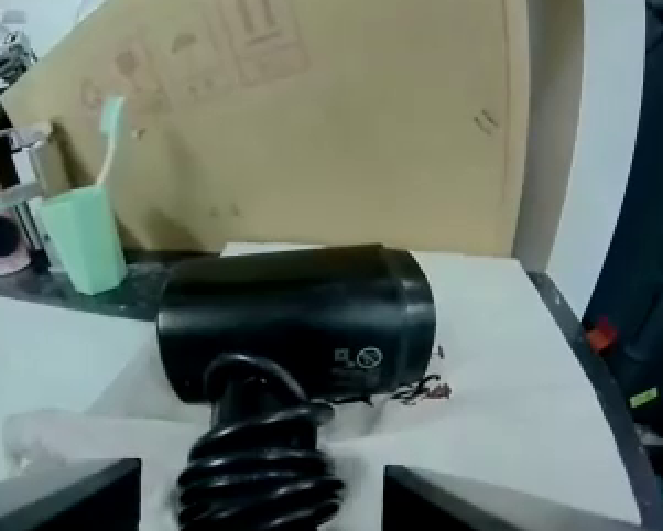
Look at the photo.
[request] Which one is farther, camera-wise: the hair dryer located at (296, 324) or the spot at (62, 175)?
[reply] spot at (62, 175)
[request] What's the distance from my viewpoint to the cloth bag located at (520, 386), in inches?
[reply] 5.9
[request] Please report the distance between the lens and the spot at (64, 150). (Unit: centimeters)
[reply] 28.9
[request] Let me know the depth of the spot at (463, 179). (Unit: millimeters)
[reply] 245
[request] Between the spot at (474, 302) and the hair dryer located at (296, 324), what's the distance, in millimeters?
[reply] 144
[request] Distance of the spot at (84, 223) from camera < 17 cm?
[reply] no
